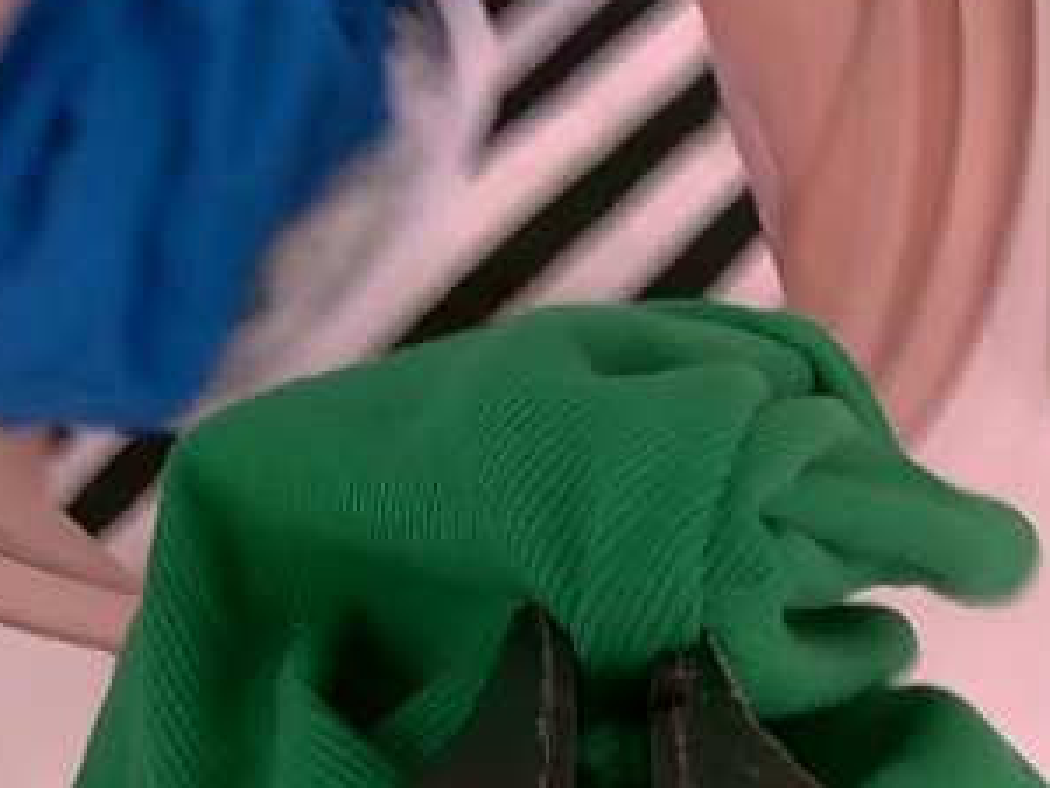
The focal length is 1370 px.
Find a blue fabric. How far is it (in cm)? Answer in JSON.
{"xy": [183, 78], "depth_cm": 37.4}
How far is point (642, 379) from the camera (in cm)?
15.5
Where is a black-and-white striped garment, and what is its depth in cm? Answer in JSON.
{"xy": [596, 183], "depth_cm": 41.1}
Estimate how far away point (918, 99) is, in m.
0.455
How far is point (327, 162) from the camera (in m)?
0.390
